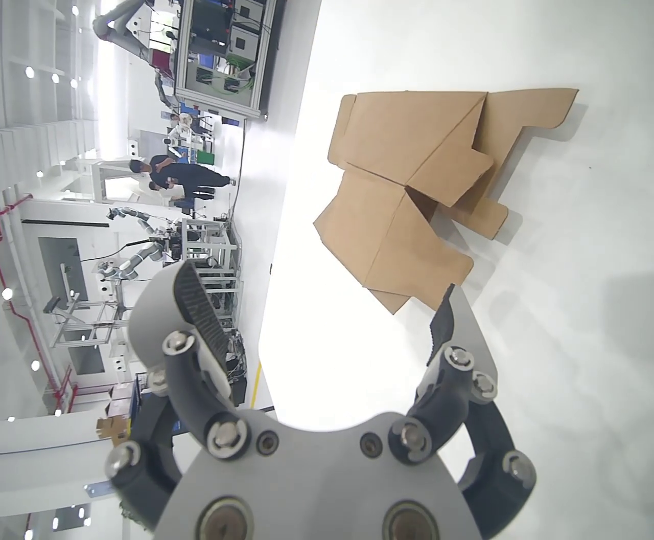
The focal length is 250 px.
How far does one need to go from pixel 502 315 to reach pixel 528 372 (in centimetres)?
3.4

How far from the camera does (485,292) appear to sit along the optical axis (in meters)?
0.156

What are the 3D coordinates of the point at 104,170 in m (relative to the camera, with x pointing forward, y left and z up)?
(5.090, 4.715, 2.254)

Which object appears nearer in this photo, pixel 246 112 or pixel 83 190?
pixel 246 112

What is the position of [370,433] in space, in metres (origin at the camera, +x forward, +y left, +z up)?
(0.061, -0.013, -0.041)

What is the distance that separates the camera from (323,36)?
337 mm

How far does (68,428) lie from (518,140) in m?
5.887

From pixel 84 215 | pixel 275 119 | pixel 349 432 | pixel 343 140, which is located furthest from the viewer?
pixel 84 215

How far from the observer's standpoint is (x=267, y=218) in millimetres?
2645

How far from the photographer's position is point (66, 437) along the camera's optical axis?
3.434m

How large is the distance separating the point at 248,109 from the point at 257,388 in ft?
10.891

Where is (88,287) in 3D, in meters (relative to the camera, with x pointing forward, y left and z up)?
(4.743, 4.721, -0.286)

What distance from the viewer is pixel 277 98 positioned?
2315mm

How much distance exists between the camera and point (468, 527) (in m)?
0.046

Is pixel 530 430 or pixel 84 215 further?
pixel 84 215

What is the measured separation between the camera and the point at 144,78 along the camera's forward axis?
15.573 feet

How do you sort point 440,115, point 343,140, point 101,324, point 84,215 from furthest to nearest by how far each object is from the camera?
point 84,215 > point 101,324 > point 343,140 > point 440,115

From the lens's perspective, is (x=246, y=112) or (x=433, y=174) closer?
(x=433, y=174)

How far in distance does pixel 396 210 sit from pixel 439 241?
36mm

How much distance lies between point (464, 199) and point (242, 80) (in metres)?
3.072

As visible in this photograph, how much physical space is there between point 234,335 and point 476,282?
4.542m

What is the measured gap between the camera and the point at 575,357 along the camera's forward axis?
0.373ft

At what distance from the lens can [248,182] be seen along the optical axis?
329.9 centimetres
